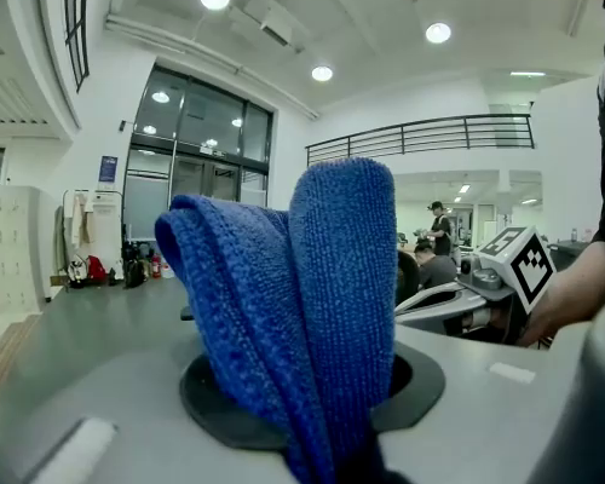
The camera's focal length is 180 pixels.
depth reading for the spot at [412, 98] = 3.19 metres
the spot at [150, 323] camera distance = 1.56 metres
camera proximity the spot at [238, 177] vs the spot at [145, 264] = the spot at [145, 264]
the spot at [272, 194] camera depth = 4.74 metres
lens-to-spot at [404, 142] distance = 3.50 metres
